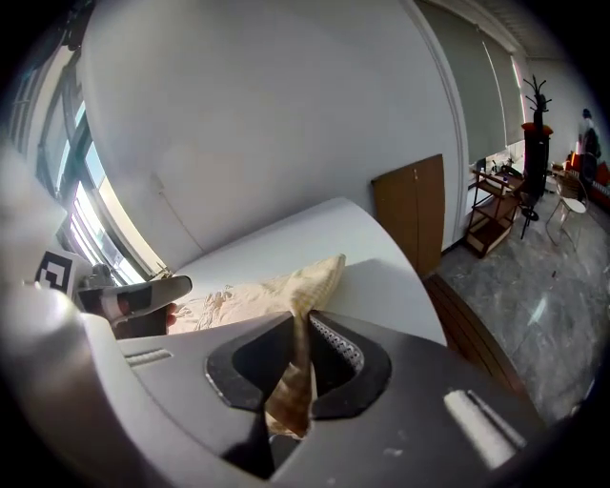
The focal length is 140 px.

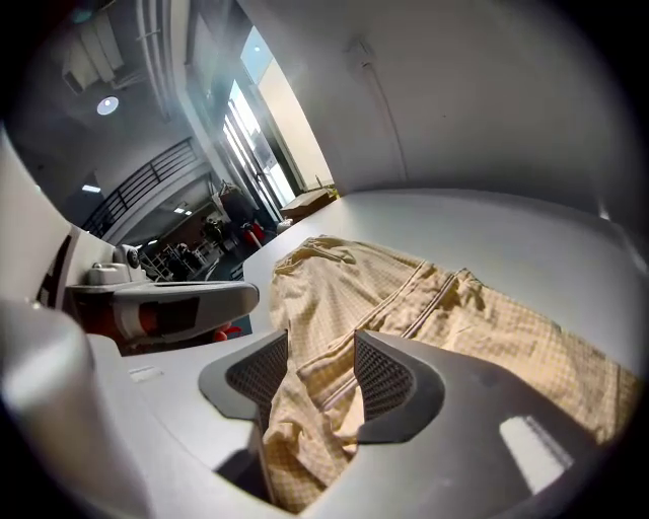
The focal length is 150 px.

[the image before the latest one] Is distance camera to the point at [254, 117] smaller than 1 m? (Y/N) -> Y
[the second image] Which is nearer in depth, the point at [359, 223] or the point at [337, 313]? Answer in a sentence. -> Between the point at [359, 223] and the point at [337, 313], the one closer to the camera is the point at [337, 313].
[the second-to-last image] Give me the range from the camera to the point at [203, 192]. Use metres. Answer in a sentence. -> The point at [203, 192] appears at a camera distance of 0.625 m.
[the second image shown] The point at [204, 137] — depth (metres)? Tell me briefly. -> The point at [204, 137] is at a depth of 2.411 m.
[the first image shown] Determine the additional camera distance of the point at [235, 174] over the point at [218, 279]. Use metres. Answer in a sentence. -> How much farther the point at [235, 174] is than the point at [218, 279] from the camera: 0.168 m.
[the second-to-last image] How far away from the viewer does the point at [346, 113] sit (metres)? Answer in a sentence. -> From the look of it, the point at [346, 113] is 0.517 m from the camera.
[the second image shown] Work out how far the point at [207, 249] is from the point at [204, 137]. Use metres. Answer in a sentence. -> The point at [207, 249] and the point at [204, 137] are 2.903 m apart.
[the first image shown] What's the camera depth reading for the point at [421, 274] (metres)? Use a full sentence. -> The distance between the camera and the point at [421, 274] comes out to 1.060 m.
